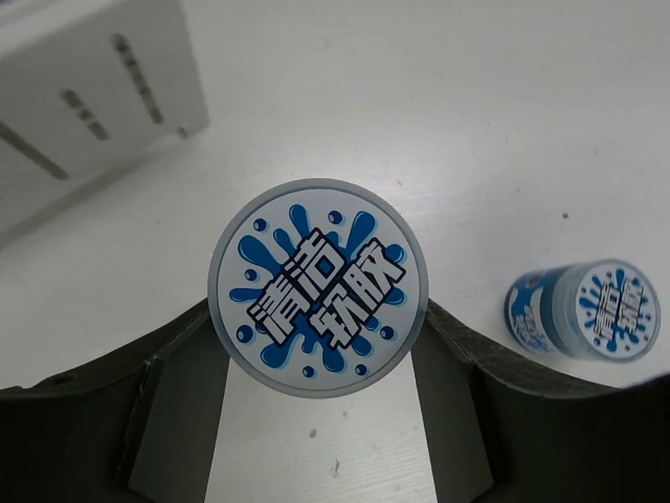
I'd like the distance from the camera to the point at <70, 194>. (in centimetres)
26.3 centimetres
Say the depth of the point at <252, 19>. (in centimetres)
30.3 centimetres
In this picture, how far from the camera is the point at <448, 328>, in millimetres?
106 millimetres
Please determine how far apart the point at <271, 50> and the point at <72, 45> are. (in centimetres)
16.7 centimetres
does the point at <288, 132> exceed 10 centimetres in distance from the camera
yes
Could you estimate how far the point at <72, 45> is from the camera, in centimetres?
16.1 centimetres
